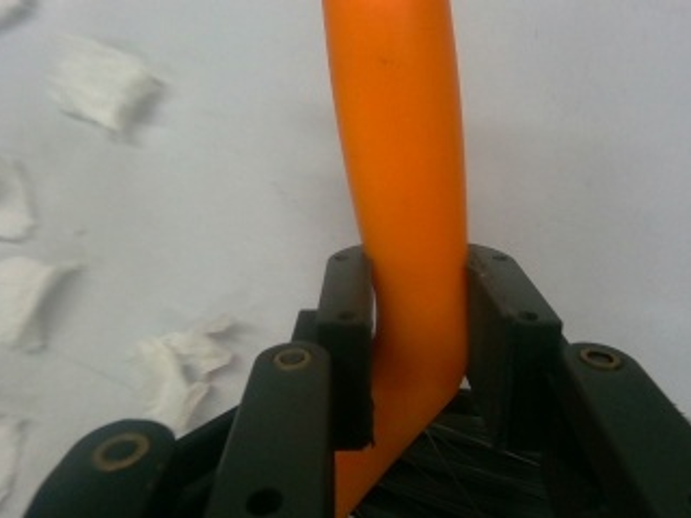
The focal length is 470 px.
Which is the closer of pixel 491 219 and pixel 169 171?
pixel 491 219

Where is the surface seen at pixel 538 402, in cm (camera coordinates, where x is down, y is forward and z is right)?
(2.4, 7.6, 3.2)

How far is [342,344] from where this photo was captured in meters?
0.076

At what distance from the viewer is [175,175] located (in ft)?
0.619

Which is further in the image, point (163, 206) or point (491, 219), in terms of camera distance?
point (163, 206)

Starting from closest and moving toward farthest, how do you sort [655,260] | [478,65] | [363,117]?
1. [363,117]
2. [655,260]
3. [478,65]

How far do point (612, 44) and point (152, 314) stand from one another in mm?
185

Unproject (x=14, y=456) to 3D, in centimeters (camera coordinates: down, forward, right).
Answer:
(7.4, 18.2, -12.4)

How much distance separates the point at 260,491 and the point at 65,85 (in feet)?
0.753

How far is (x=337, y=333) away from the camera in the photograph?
0.075 meters

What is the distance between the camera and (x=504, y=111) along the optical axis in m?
0.153

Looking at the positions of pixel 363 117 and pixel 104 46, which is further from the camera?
pixel 104 46

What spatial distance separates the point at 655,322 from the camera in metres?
0.127

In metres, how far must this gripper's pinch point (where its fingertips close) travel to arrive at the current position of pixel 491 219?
0.051

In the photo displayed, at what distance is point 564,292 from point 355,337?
8.8cm

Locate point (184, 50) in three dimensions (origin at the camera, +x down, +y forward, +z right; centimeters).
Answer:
(-8.8, 20.1, -6.7)

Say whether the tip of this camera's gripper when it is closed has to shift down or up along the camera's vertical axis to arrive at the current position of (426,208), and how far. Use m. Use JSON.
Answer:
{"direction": "up", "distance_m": 0.018}

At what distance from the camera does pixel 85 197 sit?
0.201 m

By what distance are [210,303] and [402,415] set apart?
0.309ft

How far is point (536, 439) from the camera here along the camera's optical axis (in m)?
0.077

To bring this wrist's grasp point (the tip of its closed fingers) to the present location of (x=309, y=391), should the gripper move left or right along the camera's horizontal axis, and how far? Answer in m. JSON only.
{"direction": "left", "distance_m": 0.021}

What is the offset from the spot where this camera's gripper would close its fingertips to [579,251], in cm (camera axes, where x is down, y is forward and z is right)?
(-1.1, 2.5, 5.5)

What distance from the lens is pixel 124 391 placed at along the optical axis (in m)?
0.175

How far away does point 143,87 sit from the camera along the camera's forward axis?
0.202 metres

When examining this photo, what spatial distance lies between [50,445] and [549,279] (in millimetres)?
188

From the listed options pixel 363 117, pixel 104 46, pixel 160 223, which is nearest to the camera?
pixel 363 117

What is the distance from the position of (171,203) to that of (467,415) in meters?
0.135
